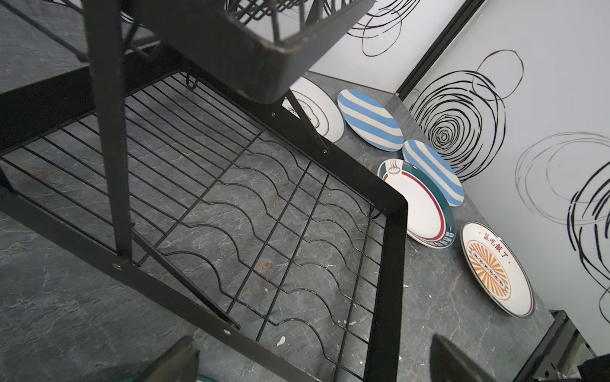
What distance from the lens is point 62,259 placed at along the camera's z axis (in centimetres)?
22.2

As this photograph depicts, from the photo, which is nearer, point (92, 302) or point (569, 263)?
point (92, 302)

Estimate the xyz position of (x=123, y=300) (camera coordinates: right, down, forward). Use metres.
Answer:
(-0.161, 0.091, 0.224)

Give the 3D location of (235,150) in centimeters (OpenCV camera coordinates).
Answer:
(-9.9, -5.3, 36.4)

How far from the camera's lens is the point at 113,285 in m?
0.227

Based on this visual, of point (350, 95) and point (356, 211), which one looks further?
point (350, 95)

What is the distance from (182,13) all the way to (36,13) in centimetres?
46.0

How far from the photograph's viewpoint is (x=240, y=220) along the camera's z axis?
306mm

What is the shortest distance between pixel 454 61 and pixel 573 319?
68.0 cm

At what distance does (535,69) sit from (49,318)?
90.9 cm

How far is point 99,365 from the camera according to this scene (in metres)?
0.196

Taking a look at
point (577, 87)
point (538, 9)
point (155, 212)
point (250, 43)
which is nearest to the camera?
point (250, 43)

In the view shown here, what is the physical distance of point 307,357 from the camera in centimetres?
25.9

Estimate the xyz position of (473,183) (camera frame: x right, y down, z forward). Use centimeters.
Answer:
(48.2, -2.0, 69.5)

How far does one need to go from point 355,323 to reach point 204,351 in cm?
17.3

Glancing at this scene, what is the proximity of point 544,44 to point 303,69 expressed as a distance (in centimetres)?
77.7

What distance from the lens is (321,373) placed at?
256 mm

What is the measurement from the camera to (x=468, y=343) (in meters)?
0.377

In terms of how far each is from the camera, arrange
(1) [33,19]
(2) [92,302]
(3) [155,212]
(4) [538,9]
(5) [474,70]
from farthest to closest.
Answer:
(5) [474,70] > (4) [538,9] > (1) [33,19] > (3) [155,212] > (2) [92,302]

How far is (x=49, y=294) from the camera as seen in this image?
20.7 centimetres

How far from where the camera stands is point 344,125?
53.9 cm

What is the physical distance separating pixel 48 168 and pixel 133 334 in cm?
17.3

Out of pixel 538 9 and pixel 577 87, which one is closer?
pixel 577 87
